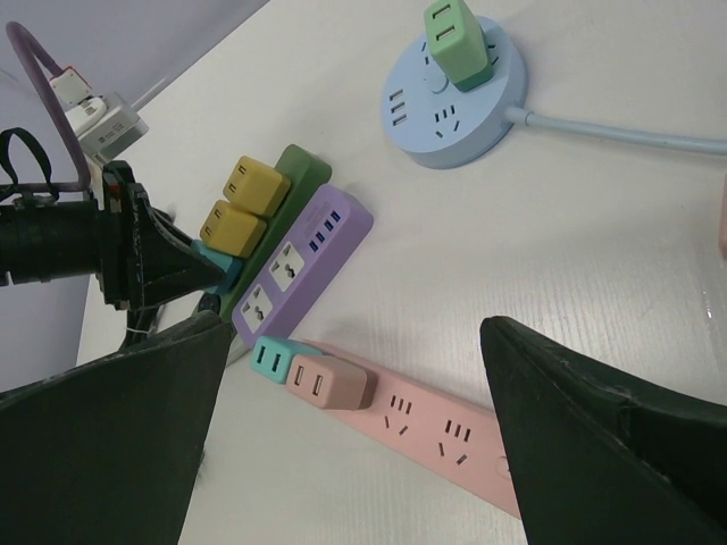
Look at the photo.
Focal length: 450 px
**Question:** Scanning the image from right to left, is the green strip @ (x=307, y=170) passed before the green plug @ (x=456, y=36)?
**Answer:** no

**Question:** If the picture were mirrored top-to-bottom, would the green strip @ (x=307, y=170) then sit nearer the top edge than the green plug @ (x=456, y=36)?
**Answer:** yes

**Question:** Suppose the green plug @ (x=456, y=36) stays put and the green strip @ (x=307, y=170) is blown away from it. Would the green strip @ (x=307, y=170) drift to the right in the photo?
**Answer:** no

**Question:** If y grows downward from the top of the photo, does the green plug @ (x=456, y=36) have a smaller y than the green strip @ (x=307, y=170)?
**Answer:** yes

